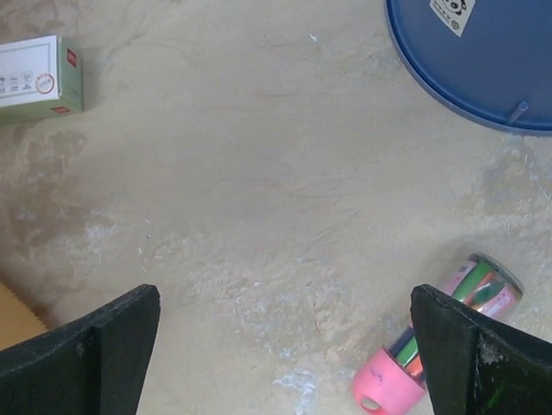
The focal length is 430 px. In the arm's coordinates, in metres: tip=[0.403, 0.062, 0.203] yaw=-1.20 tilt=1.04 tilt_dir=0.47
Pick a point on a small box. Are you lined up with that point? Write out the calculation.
Small box: pixel (10, 79)
Where the gripper would land if it went straight down: (328, 302)
Error right in the image ~ -0.259 m
Error up in the image ~ 0.187 m
Image right, in the arm's axes = (cos(yaw), sin(yaw)) = (cos(-1.20), sin(-1.20)) = (0.362, -0.932)
Image up, in the arm's axes = (-sin(yaw), cos(yaw)) = (0.932, 0.362)
Move = error right * image right + error up * image up = -0.259 * (0.362, -0.932) + 0.187 * (0.932, 0.362) = (0.081, 0.309) m
Goal = tip + move = (0.403, 0.062) + (0.081, 0.309) = (0.484, 0.371) m
Length of the move = sqrt(0.081**2 + 0.309**2) = 0.319 m
Lined up (within 0.02 m)? 0.319 >= 0.02, so no
